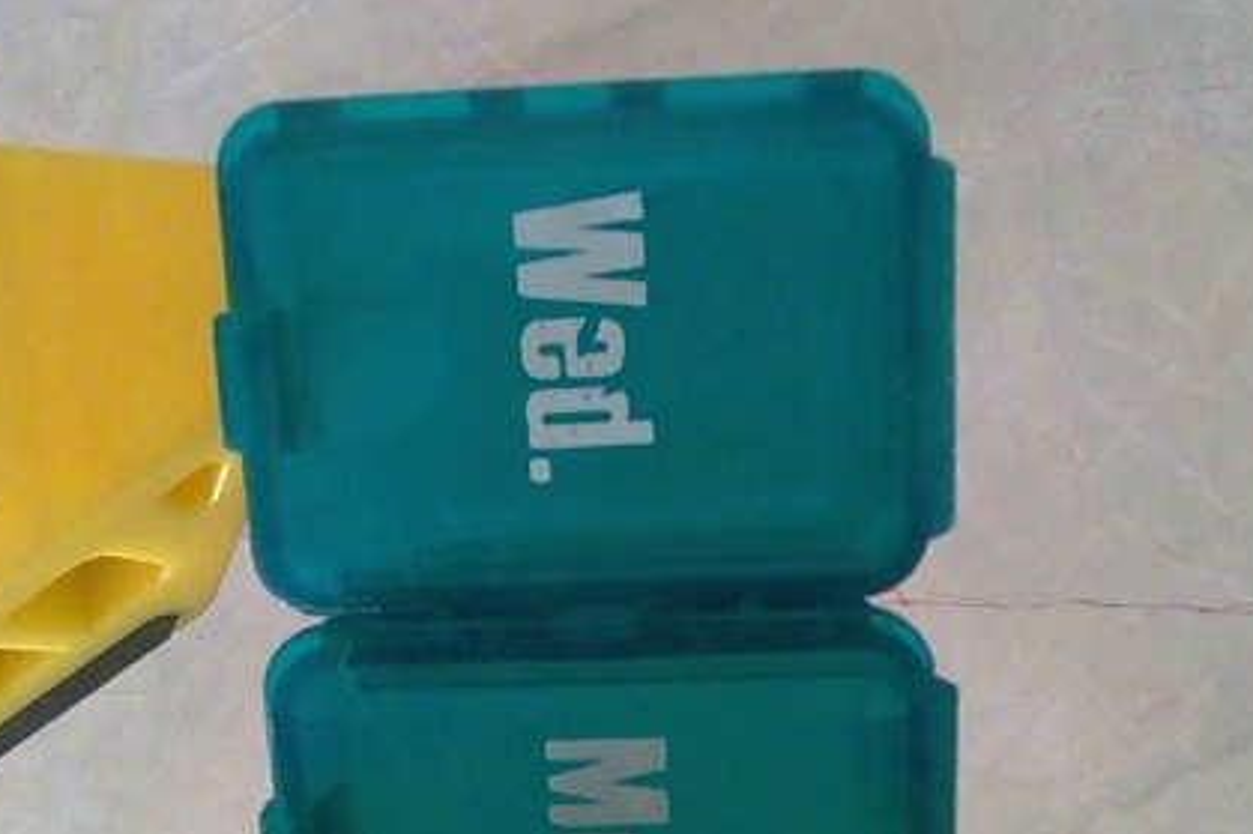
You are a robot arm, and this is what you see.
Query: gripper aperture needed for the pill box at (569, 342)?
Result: 3 cm
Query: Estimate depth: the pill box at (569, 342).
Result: 6 cm
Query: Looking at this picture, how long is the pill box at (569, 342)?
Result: 4 cm
